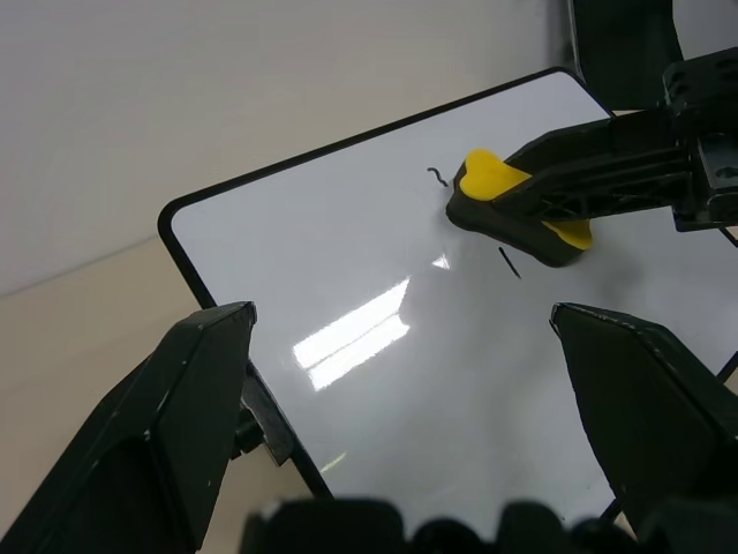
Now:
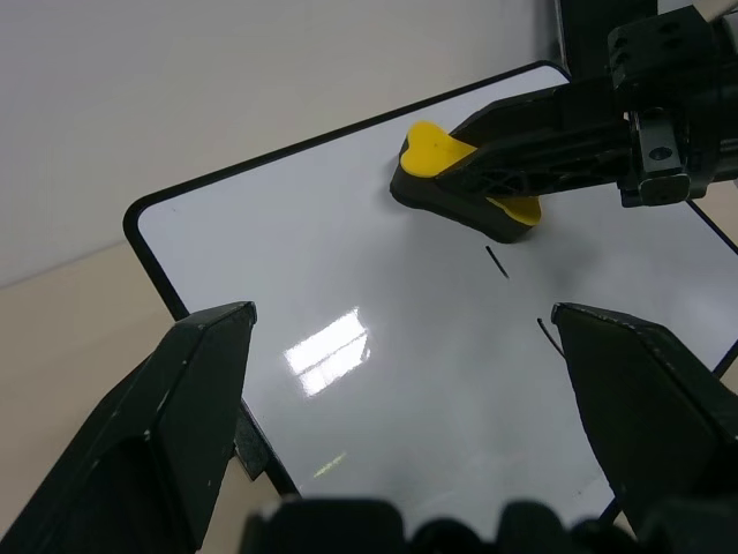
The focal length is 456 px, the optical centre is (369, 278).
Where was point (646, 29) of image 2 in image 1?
moved
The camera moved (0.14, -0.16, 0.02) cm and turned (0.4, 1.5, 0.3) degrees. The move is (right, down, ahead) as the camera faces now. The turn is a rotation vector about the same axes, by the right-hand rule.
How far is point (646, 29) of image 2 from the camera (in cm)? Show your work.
Match in image 1: it moved, so can't triangulate
Estimated depth: about 16.7 cm
